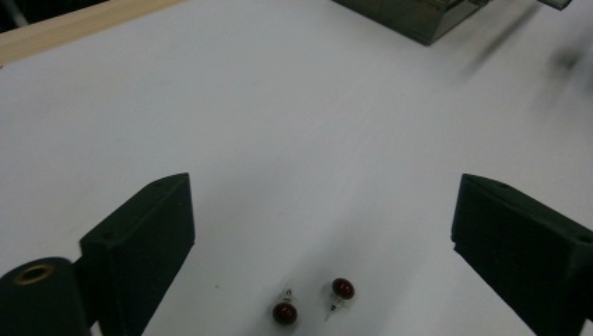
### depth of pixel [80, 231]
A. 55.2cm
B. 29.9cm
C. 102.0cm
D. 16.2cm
D

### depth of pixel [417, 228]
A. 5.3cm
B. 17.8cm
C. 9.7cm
B

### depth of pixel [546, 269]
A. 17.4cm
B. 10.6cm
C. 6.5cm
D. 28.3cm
C

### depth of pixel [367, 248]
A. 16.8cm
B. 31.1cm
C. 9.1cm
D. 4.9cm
A

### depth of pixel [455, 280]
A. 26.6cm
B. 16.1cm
B

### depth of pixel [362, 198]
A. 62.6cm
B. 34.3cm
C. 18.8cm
C

